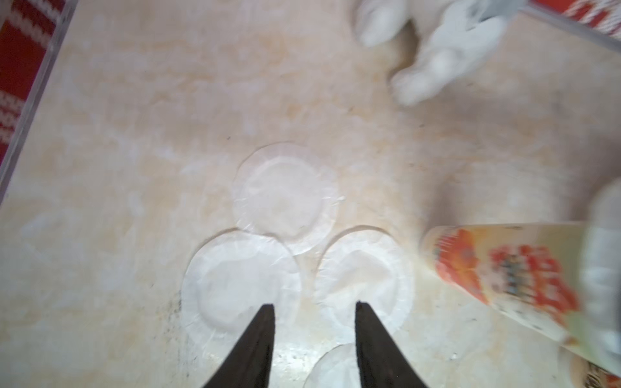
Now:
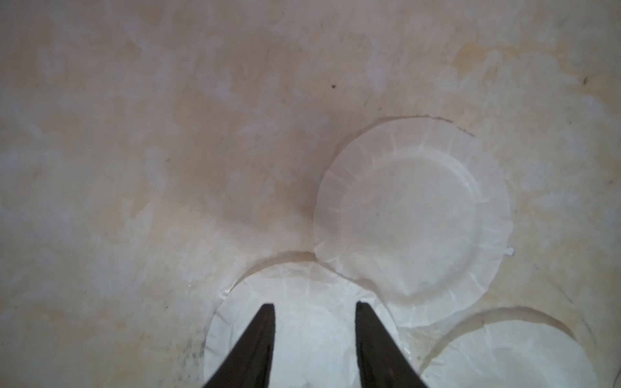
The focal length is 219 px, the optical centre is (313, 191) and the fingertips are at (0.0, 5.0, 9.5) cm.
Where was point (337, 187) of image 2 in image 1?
[241, 187]
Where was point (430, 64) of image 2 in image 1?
[275, 117]
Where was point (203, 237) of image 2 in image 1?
[169, 235]
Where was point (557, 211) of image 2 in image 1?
[359, 172]
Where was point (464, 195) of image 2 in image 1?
[310, 175]
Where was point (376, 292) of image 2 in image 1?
[276, 238]
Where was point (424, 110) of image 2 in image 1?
[277, 139]
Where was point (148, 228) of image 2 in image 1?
[134, 239]
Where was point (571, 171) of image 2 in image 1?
[358, 151]
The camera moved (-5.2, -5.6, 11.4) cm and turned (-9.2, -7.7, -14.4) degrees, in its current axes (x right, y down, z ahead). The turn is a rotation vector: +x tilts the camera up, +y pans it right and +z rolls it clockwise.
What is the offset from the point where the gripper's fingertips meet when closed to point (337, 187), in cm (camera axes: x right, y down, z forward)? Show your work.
Match in image 1: (241, 187)
Lens distortion: small
Corrected for the turn = (241, 187) rotated by (9.2, 7.7, 14.4) degrees = (279, 138)
Parallax in x = 279 - 337 = -58 px
Pixels from centre = 279 - 313 = -34 px
Depth = (focal length * move right - pixels from centre * move ahead) / parallax = (219 * (-5.2) - (-34) * 11.4) / (-58) = (-1138.8 - (-387.6)) / (-58) = -751.2 / (-58) = 13.0 cm
Right of the camera = (x - centre x) * depth / focal length = (337 - 313) * 13.0 / 219 = 1.4 cm
Down from the camera = (y - centre y) * depth / focal length = (187 - 191) * 13.0 / 219 = -0.2 cm
From the fingertips = (right, down, depth) - fingertips = (1.4, -0.2, 13.0) - (0.0, 5.0, 9.5) = (1.4, -5.2, 3.5) cm
Is that point where the fingertips would close? no
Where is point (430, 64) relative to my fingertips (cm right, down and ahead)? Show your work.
Match in image 1: (275, 117)
Lens distortion: small
Corrected for the turn = (275, 117) rotated by (9.2, 7.7, 14.4) degrees = (328, 72)
Parallax in x = 328 - 430 = -102 px
Pixels from centre = 328 - 313 = 15 px
Depth = (focal length * move right - pixels from centre * move ahead) / parallax = (219 * (-5.2) - 15 * 11.4) / (-102) = (-1138.8 - 171) / (-102) = -1309.8 / (-102) = 12.8 cm
Right of the camera: about 6.8 cm
Down from the camera: about -7.0 cm
From the fingertips = (right, down, depth) - fingertips = (6.8, -7.0, 12.8) - (0.0, 5.0, 9.5) = (6.8, -12.0, 3.3) cm
Is that point where the fingertips would close? no
